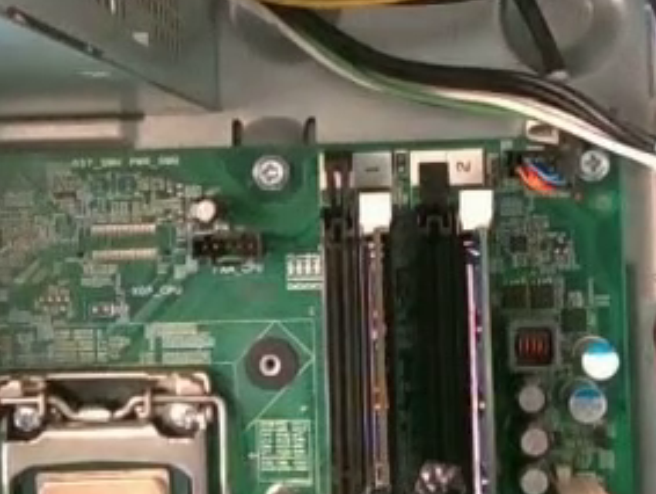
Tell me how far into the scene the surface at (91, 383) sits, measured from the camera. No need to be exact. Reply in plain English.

I'd estimate 21 cm.

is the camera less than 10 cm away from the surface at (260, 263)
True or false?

False

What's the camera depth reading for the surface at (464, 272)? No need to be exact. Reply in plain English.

It's roughly 19 cm from the lens.

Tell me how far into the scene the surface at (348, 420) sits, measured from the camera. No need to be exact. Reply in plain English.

Its depth is about 20 cm.

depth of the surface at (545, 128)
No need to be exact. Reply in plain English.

That's 20 cm.

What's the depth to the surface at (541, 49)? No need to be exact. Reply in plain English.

Estimated at 21 cm.

